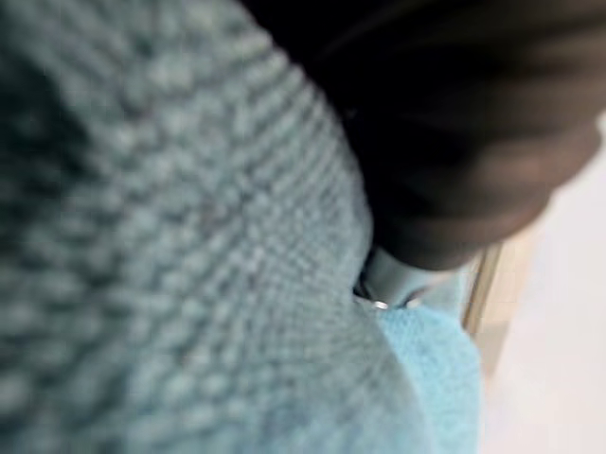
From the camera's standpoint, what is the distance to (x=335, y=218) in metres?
0.070

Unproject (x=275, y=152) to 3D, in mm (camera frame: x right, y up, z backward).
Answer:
(-8, 22, -72)

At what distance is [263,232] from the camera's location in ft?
0.261

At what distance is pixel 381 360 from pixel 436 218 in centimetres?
3.8

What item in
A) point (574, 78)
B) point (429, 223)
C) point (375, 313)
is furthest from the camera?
point (375, 313)

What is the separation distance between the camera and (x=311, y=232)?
3.35 inches

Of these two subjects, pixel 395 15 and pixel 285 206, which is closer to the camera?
pixel 395 15

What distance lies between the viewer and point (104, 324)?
5.5 centimetres

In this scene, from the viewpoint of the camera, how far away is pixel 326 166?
0.068m

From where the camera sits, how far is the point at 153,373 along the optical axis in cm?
5.8

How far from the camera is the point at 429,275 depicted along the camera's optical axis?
80 mm

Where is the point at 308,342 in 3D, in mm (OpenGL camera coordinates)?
(0, -30, -91)

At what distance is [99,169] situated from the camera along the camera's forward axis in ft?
0.183

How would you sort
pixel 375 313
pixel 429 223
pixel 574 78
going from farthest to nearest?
1. pixel 375 313
2. pixel 429 223
3. pixel 574 78

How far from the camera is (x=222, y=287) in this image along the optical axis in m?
0.072

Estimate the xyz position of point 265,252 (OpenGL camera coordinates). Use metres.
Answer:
(-0.012, -0.002, -0.081)

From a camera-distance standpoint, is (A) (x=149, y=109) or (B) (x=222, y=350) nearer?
(A) (x=149, y=109)

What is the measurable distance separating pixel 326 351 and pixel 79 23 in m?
0.091

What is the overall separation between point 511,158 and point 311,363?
0.071 metres

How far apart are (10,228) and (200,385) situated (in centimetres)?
4.5

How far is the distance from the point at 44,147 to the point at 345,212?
6.1cm

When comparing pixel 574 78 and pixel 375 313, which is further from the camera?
pixel 375 313
